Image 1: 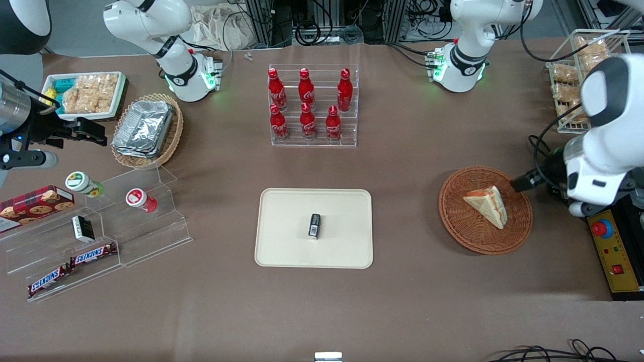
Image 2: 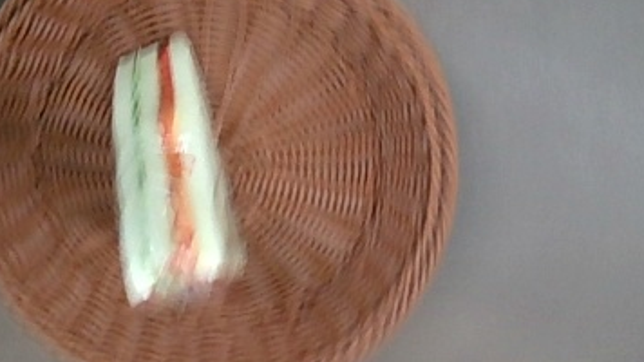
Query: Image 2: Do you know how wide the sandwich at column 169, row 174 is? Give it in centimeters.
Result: roughly 5.7 cm
